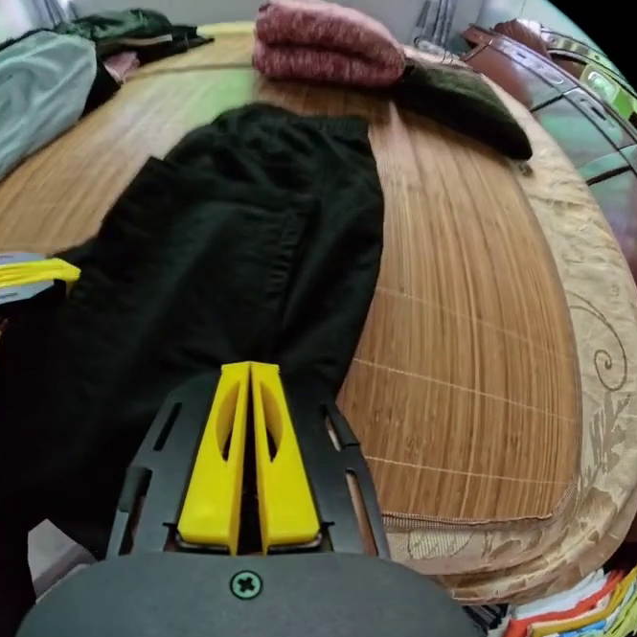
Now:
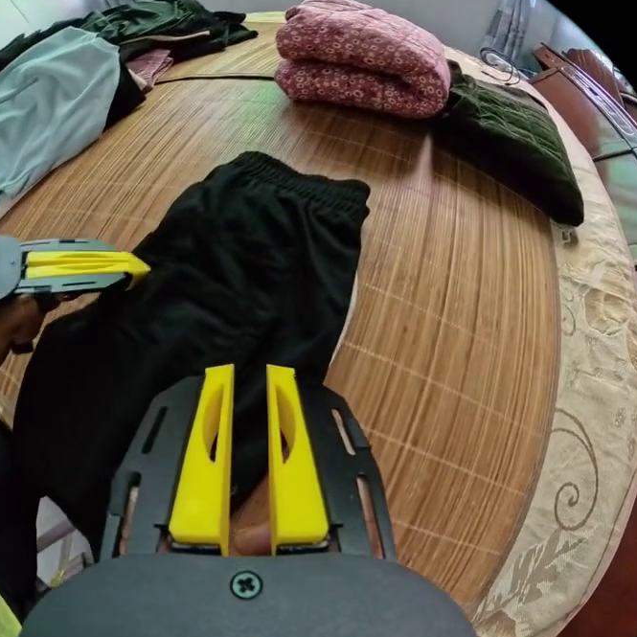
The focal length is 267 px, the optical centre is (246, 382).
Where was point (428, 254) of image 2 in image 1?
[425, 174]
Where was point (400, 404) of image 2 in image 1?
[455, 283]
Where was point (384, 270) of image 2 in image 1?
[396, 183]
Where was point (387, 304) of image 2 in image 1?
[409, 206]
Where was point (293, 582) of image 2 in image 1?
on the gripper
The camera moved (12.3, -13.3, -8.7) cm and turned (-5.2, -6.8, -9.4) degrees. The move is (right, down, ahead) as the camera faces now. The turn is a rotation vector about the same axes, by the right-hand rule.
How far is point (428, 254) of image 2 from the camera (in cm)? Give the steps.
In image 1: (425, 174)
Lens distortion: too large to triangulate
Depth ≈ 33.7 cm
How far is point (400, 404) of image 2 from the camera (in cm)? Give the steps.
In image 1: (455, 283)
Lens distortion: too large to triangulate
Depth ≈ 31.8 cm
